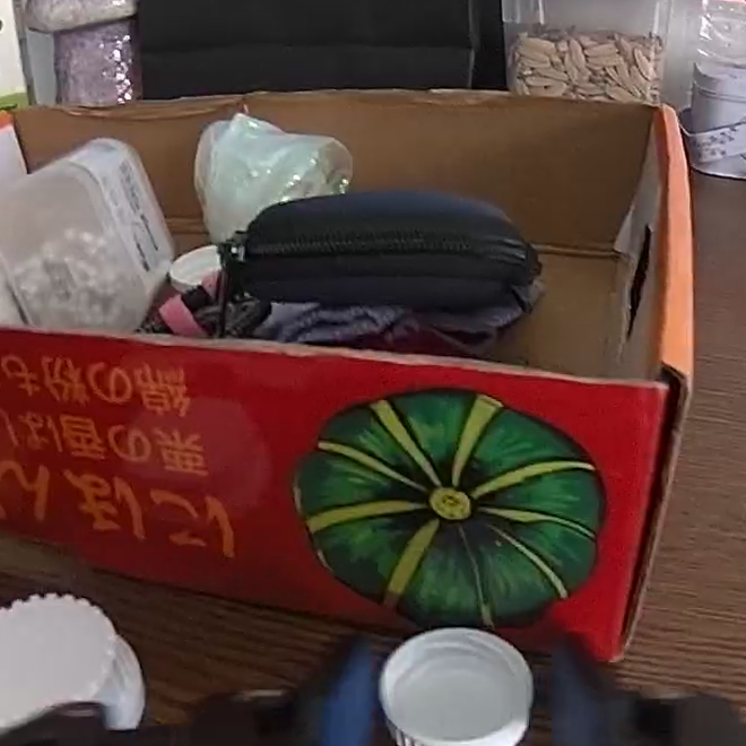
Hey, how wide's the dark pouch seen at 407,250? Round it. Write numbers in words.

Three centimetres

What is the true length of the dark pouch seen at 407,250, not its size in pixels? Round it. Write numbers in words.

Seven centimetres

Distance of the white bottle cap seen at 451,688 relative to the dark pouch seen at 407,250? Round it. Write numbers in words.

Ten centimetres

